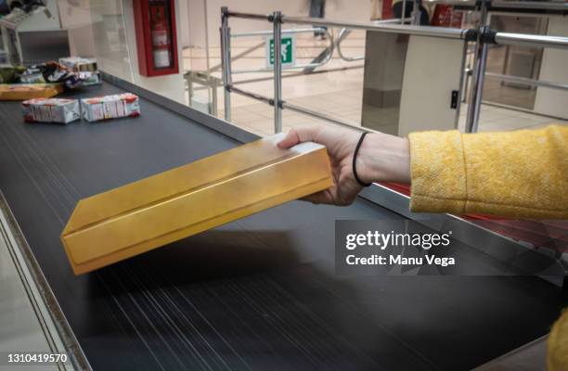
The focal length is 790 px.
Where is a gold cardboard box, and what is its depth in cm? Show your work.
Pixel: (191, 199)
Opposite edges: (63, 244), (327, 155)
Apparent size = sqrt((327 - 63)**2 + (244 - 155)**2) = 279 px
True size ~ 34.8 cm
Depth = focal length * true size / apparent size = 790 * 34.8 / 279 = 98.5 cm
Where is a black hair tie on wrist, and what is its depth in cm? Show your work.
Pixel: (355, 160)
Opposite edges: (361, 134), (361, 185)
Apparent size = 185 - 134 = 51 px
True size ~ 6.6 cm
Depth = focal length * true size / apparent size = 790 * 6.6 / 51 = 102.2 cm
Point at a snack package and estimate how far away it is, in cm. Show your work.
Pixel: (110, 107)
Opposite edges: (81, 109), (139, 104)
Apparent size = sqrt((139 - 81)**2 + (109 - 104)**2) = 58 px
True size ~ 12.3 cm
Depth = focal length * true size / apparent size = 790 * 12.3 / 58 = 167.5 cm
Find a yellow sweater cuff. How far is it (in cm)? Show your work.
Pixel: (438, 172)
Opposite edges: (433, 131), (441, 211)
Apparent size = sqrt((441 - 433)**2 + (211 - 131)**2) = 80 px
True size ~ 9.5 cm
Depth = focal length * true size / apparent size = 790 * 9.5 / 80 = 93.8 cm
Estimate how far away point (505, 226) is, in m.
1.046
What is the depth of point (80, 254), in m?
0.954
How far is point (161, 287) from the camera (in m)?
0.984
